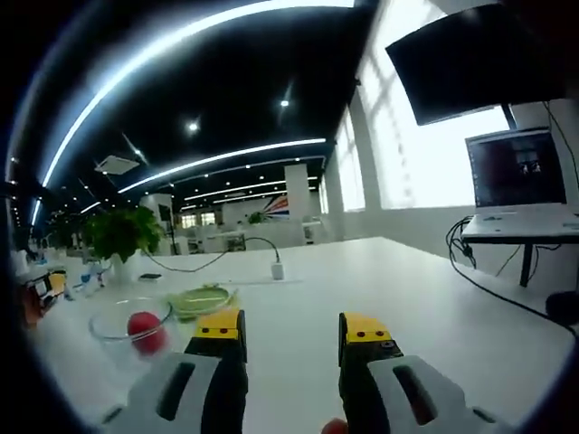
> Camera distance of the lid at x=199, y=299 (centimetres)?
41
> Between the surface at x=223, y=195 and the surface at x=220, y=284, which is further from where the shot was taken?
surface at x=223, y=195
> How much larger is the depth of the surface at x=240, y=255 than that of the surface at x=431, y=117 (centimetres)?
63
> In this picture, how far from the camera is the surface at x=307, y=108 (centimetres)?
304
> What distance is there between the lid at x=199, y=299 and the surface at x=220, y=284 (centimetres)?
13
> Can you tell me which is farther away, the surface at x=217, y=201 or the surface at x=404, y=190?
surface at x=217, y=201
